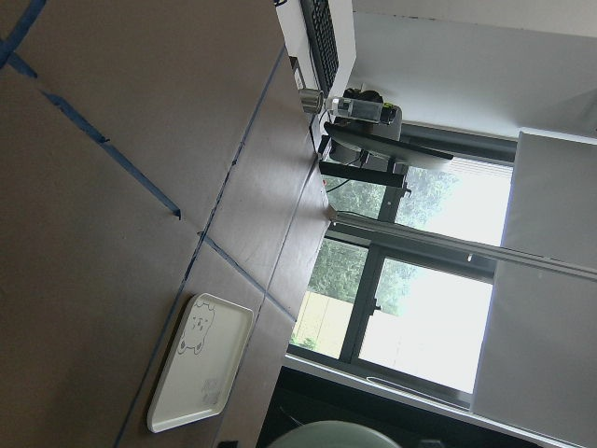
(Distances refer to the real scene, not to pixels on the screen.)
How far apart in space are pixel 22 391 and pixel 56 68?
0.302m

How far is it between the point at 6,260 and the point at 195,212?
29.9cm

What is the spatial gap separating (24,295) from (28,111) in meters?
0.163

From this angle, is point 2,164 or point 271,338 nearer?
point 2,164

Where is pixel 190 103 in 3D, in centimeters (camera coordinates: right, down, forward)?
(-14.2, -16.2, 56.9)

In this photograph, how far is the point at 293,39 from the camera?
1086mm

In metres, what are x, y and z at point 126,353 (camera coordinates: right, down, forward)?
(-0.223, 0.164, 0.560)

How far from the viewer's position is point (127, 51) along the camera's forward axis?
443 mm

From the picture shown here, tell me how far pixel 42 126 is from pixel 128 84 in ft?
0.373

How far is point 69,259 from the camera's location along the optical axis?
0.433 metres

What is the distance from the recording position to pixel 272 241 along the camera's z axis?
1011 millimetres

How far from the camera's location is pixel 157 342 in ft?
2.053

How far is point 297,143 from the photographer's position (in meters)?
1.019

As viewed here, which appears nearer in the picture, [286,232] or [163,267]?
[163,267]

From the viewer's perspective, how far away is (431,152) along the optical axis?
3.299ft

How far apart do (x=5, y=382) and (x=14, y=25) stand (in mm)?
305

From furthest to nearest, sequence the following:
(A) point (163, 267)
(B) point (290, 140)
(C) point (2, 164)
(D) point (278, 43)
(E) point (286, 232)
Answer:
(E) point (286, 232) > (B) point (290, 140) > (D) point (278, 43) > (A) point (163, 267) > (C) point (2, 164)

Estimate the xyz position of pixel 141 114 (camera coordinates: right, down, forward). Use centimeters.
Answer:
(-17.6, -12.5, 48.4)

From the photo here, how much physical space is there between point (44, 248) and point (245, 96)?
0.420 meters

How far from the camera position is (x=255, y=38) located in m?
0.701

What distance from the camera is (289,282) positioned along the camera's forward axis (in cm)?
123.9

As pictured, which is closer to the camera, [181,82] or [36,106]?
[36,106]

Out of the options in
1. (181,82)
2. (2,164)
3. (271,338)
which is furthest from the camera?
(271,338)
